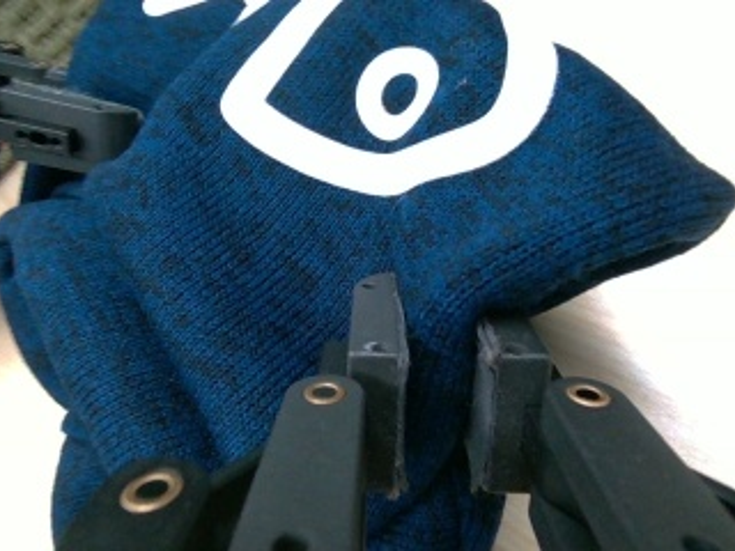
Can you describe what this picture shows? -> A dark robotic gripper has its jaws around a fold of blue knitted fabric with a white print, lying on a pale surface, and part of another dark gripper shows at the left.
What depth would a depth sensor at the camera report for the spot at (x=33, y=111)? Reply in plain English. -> Looking through the camera, the spot at (x=33, y=111) is about 15.6 centimetres away.
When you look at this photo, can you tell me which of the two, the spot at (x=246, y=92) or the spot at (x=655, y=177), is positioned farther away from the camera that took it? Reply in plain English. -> Of the spot at (x=246, y=92) and the spot at (x=655, y=177), the more distant from the viewpoint is the spot at (x=246, y=92).
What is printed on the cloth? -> It has a bold white design, including a thick curved outline with a small ring inside it.
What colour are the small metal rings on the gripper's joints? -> Brassy gold
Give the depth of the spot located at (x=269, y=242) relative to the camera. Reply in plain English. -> The spot located at (x=269, y=242) is at a depth of 10.4 centimetres.
